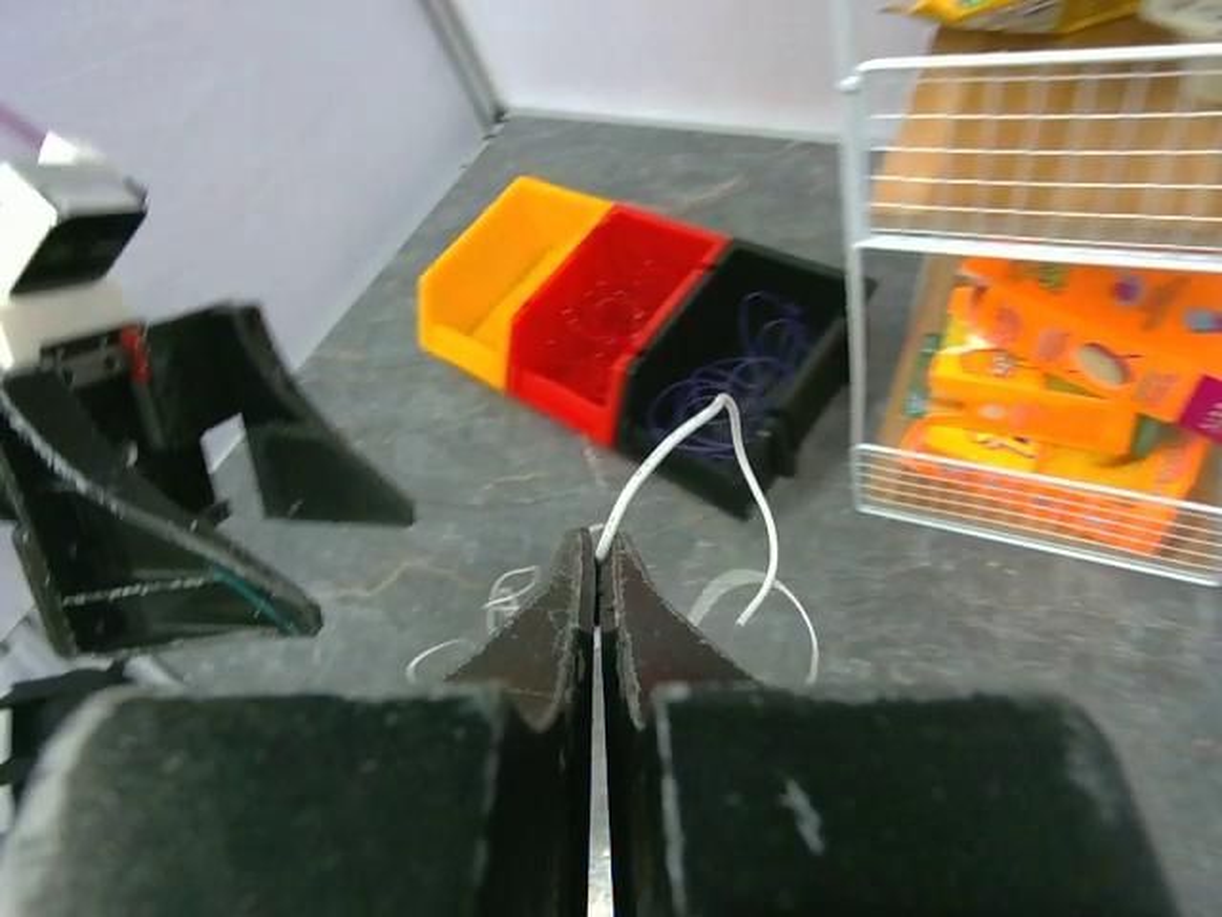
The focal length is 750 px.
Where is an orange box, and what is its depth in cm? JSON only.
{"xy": [1131, 335], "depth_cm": 35.0}
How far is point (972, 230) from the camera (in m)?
0.28
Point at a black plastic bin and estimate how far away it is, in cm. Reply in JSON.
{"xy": [701, 335], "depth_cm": 56.5}
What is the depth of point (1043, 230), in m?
0.27
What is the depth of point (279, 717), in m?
0.03
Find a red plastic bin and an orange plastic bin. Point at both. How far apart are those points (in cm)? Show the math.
Red plastic bin: at (592, 316), depth ≈ 64.0 cm
Orange plastic bin: at (472, 291), depth ≈ 69.5 cm
Difference in the image plane ≈ 11.8 cm
Depth difference = 69.5 − 64.0 = 5.5 cm
Straight-line distance = √(difference in the image plane² + depth difference²) = √(11.8² + 5.5²) = 13.0 cm
